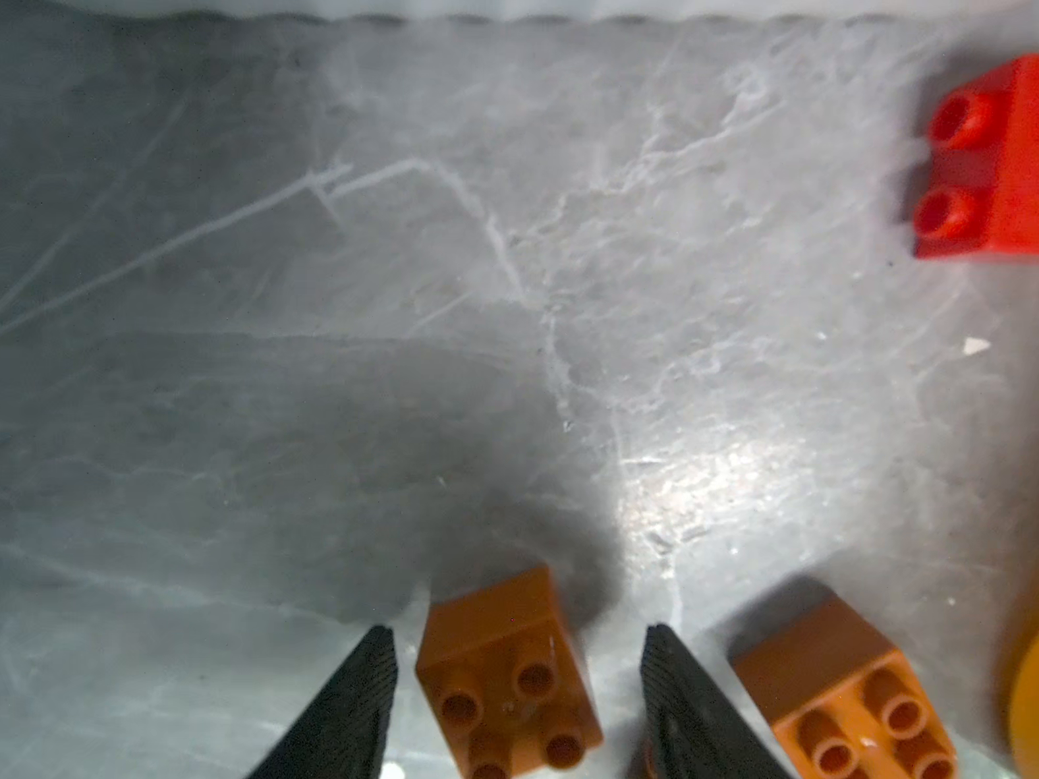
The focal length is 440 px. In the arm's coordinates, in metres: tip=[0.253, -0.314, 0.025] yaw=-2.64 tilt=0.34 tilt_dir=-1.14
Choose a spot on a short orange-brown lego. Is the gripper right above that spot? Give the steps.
Short orange-brown lego: pixel (506, 684)
Where the gripper would land: (521, 654)
Error right in the image ~ -0.002 m
Error up in the image ~ -0.002 m
Image right, in the arm's axes = (cos(yaw), sin(yaw)) = (cos(-2.64), sin(-2.64)) = (-0.877, -0.481)
Image up, in the arm's axes = (-sin(yaw), cos(yaw)) = (0.481, -0.877)
Move = error right * image right + error up * image up = -0.002 * (-0.877, -0.481) + (-0.002) * (0.481, -0.877) = (0.001, 0.003) m
New position = tip + move = (0.253, -0.314) + (0.001, 0.003) = (0.254, -0.311) m
Distance to move = sqrt(0.001**2 + 0.003**2) = 0.003 m
Lined up (within 0.02 m)? 0.003 < 0.02, so yes
